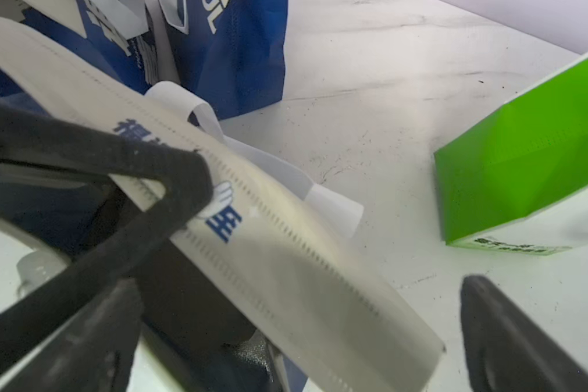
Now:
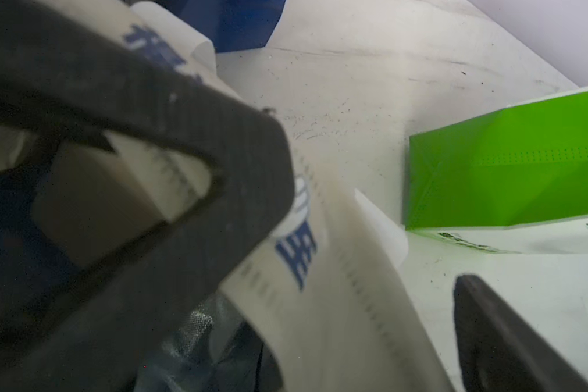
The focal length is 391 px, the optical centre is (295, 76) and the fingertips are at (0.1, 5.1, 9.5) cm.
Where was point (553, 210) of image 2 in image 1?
[560, 190]
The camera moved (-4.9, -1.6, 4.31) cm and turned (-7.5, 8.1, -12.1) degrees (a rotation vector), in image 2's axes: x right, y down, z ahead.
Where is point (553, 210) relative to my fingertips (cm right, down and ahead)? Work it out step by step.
Match in image 1: (560, 190)
Lens distortion: small
Corrected for the turn = (560, 190) rotated by (7.5, -8.1, 12.1) degrees = (458, 172)
Parallax in x = 458 - 553 = -95 px
Pixels from centre = 458 - 295 = 163 px
Depth = (focal length * move right - pixels from centre * move ahead) / parallax = (391 * (-4.9) - 163 * 4.31) / (-95) = (-1915.9 - 702.53) / (-95) = -2618.43 / (-95) = 27.6 cm
Right of the camera ≈ 18.3 cm
Down from the camera ≈ 8.9 cm
Offset = (right, down, depth) - fingertips = (18.3, 8.9, 27.6) - (0.1, 5.1, 9.5) = (18.2, 3.8, 18.1) cm
Between the fingers? no
